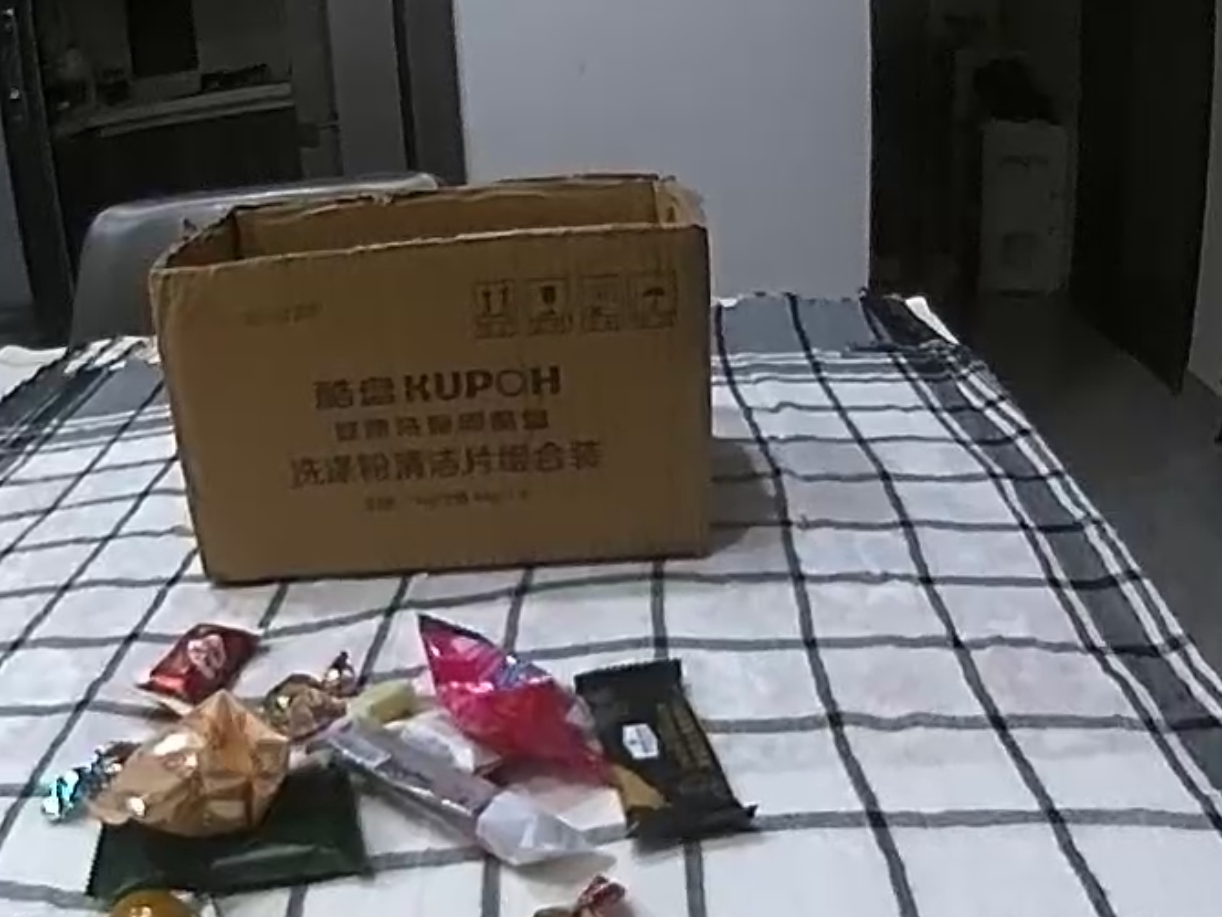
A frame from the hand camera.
Query: When the gold pastry pack is moved over to the open cardboard box @ (446, 421), does it end up farther from the camera or closer to it?
Result: farther
Query: For reaching the gold pastry pack, does the open cardboard box @ (446, 421) go up or down in the picture?
Result: down
Query: The open cardboard box @ (446, 421) is fixed in place; which horizontal direction should the gold pastry pack be shifted to reach it?
Result: right
Query: Do you think the open cardboard box @ (446, 421) is narrow enough for the gripper fingers if they open to 5.5 in? Yes or no?
Result: no
